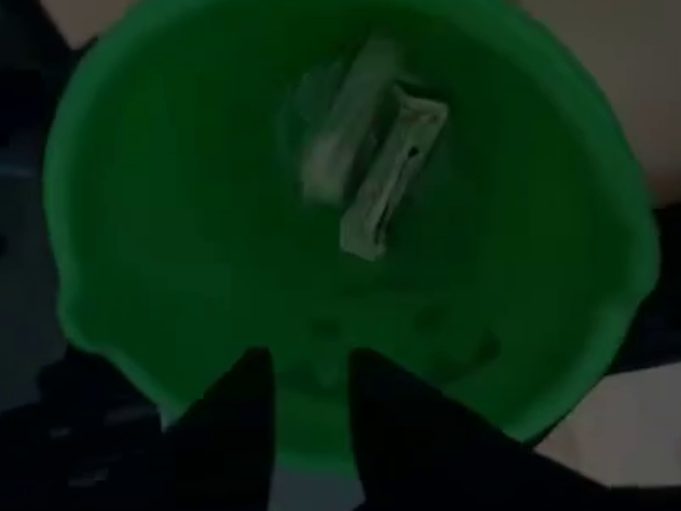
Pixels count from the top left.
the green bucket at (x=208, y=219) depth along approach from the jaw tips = 0.13 m
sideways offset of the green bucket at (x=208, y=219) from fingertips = 0.03 m left
